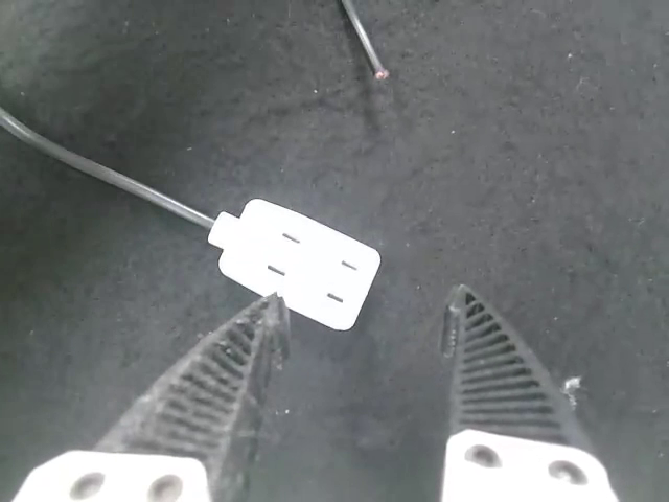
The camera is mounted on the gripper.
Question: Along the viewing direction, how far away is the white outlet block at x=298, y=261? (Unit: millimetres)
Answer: ~158 millimetres

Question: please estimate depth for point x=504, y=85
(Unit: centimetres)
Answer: ~20.6 centimetres

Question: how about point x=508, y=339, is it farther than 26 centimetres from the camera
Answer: nope

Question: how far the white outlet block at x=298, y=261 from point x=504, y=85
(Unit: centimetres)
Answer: ~12.4 centimetres

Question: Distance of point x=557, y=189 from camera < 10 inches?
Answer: yep

